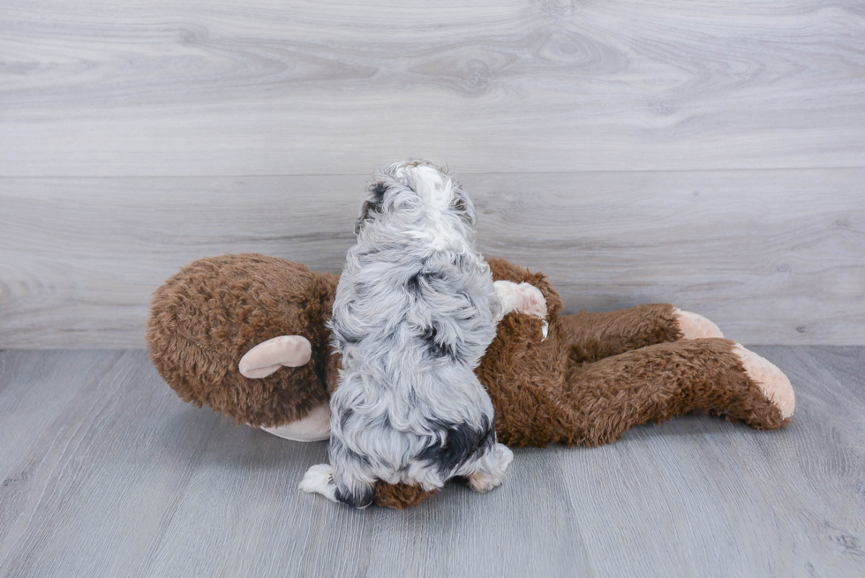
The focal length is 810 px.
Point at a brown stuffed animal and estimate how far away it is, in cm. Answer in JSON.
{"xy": [526, 369], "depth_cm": 81.5}
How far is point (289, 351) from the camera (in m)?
0.769
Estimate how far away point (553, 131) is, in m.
0.900
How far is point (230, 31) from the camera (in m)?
0.872
